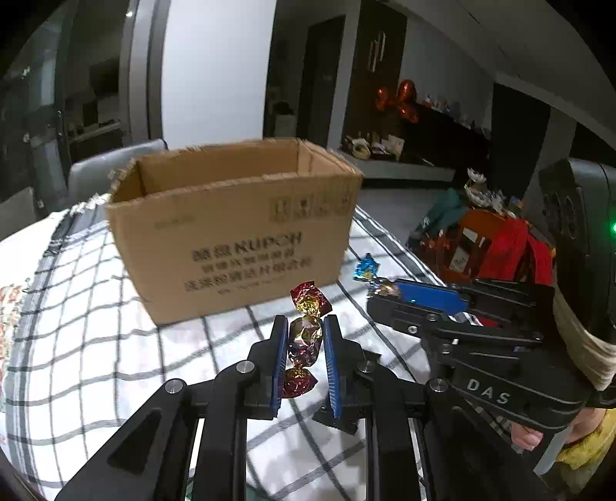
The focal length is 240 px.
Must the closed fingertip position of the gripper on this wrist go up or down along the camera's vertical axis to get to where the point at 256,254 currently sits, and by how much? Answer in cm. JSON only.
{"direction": "up", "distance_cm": 4.1}

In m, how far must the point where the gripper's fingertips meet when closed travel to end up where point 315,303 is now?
0.013

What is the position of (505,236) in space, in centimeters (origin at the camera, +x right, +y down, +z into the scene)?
(48.1, -6.1, 41.4)

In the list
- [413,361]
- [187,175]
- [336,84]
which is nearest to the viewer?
[413,361]

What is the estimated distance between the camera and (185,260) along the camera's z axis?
0.185 meters

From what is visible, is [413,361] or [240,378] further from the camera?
[413,361]

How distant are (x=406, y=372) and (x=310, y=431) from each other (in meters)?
0.117

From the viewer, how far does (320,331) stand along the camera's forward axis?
11.6cm

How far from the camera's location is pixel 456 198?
45.0 cm

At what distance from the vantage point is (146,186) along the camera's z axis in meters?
0.243

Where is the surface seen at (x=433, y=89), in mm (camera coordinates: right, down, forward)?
(1684, -2260, 2142)

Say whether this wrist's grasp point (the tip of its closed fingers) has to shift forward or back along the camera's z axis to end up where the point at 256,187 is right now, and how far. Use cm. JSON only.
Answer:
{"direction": "forward", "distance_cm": 4.1}

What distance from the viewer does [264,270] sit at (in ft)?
0.770

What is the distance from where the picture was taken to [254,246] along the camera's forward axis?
0.687 ft

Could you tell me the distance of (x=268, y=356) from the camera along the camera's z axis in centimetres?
8.5

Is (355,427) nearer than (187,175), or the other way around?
(355,427)

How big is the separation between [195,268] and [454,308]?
20.8 centimetres

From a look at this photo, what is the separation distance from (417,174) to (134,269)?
301.1 cm

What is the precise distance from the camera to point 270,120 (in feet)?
9.739

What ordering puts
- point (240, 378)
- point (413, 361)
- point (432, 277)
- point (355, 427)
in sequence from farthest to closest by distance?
point (432, 277) → point (413, 361) → point (355, 427) → point (240, 378)

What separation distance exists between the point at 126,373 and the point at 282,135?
11.692ft

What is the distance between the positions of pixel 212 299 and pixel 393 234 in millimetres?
1799

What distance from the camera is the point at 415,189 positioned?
107.95 inches

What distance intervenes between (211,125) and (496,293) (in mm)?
1404

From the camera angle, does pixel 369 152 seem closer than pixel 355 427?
No

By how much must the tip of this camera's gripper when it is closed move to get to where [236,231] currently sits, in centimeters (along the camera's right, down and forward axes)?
(-5.6, -6.0, 6.0)

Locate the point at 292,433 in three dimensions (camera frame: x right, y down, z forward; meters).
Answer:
(-0.011, 0.145, 0.163)
